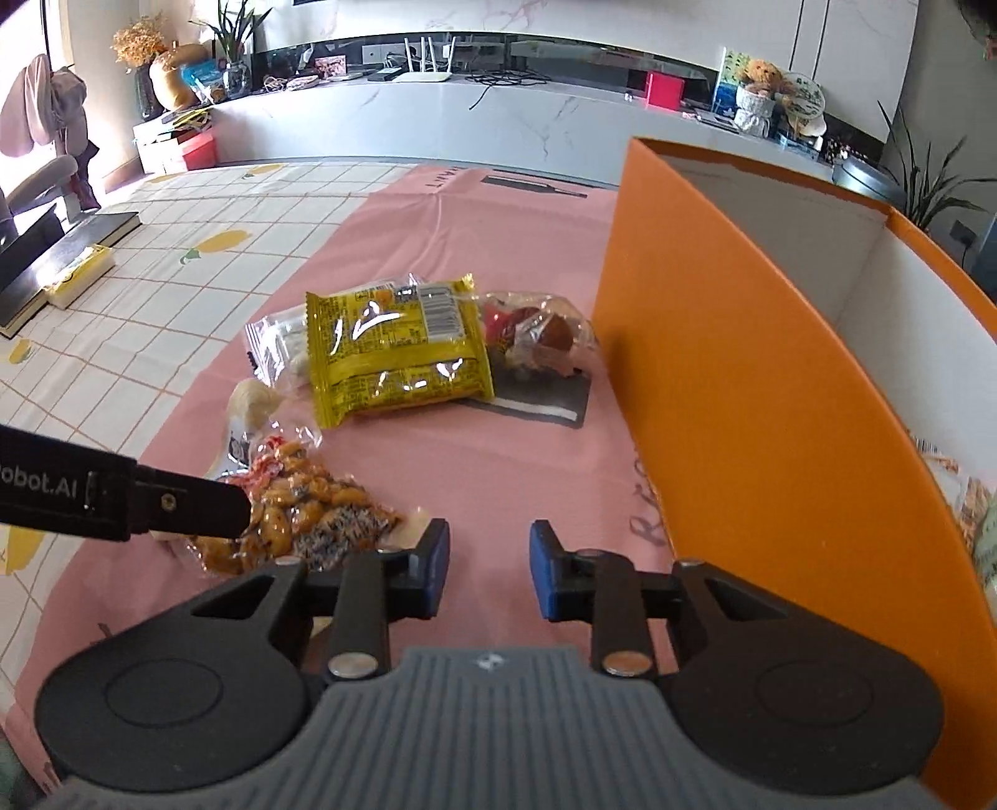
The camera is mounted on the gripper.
- Should a rope on the box @ 777,321 be pulled leftwards to centre it in the frame?
- Yes
- Which half of the photo would a careless crop have to discard to lose the part of the box @ 777,321, left or right?
- Right
